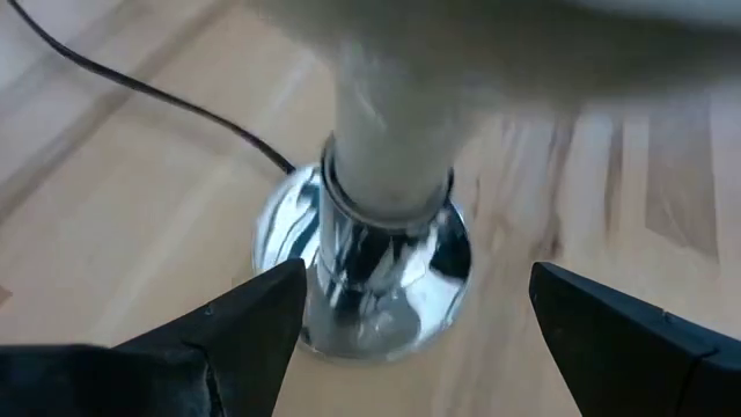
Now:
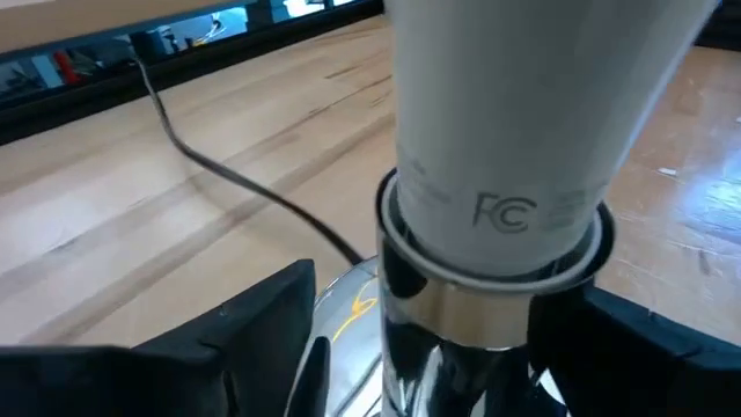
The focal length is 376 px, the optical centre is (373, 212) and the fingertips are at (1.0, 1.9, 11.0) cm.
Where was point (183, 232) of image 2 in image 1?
[63, 119]
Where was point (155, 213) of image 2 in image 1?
[20, 102]
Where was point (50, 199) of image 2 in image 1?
out of view
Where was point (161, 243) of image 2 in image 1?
[46, 131]
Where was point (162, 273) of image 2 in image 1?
[58, 161]
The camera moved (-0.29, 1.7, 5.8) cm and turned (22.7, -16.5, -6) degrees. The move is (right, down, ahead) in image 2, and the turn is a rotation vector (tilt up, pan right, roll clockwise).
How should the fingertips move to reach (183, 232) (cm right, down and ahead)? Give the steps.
In image 1: (63, 119)
Lens distortion: small
Corrected for the turn = (63, 119) rotated by (-22.7, 16.5, 6) degrees = (221, 252)
Parallax in x = 221 − 183 = 38 px
Pixels from centre = 221 − 373 = -152 px
Depth = (focal length × move right − pixels from centre × move ahead) ÷ parallax = (376 × (-0.29) − (-152) × 5.8) ÷ 38 = (-109.04 − (-881.6)) ÷ 38 = 772.56 ÷ 38 = 20.3 cm
Right of the camera = (x − centre x) × depth ÷ focal length = (183 − 373) × 20.3 ÷ 376 = -10.3 cm
Down from the camera = (y − centre y) × depth ÷ focal length = (232 − 212) × 20.3 ÷ 376 = 1.1 cm
Offset = (right, down, depth) − fingertips = (-10.3, 1.1, 20.3) − (1.0, 1.9, 11.0) = (-11.3, -0.8, 9.3) cm
Between the fingers? no
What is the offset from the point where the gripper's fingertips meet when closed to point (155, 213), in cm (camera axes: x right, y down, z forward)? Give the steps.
In image 1: (20, 102)
Lens distortion: small
Corrected for the turn = (20, 102) rotated by (-22.7, 16.5, 6) degrees = (197, 237)
Parallax in x = 197 − 155 = 42 px
Pixels from centre = 197 − 373 = -176 px
Depth = (focal length × move right − pixels from centre × move ahead) ÷ parallax = (376 × (-0.29) − (-176) × 5.8) ÷ 42 = (-109.04 − (-1020.8)) ÷ 42 = 911.76 ÷ 42 = 21.7 cm
Right of the camera = (x − centre x) × depth ÷ focal length = (155 − 373) × 21.7 ÷ 376 = -12.6 cm
Down from the camera = (y − centre y) × depth ÷ focal length = (213 − 212) × 21.7 ÷ 376 = 0.1 cm
Offset = (right, down, depth) − fingertips = (-12.6, 0.1, 21.7) − (1.0, 1.9, 11.0) = (-13.6, -1.8, 10.7) cm
Between the fingers? no
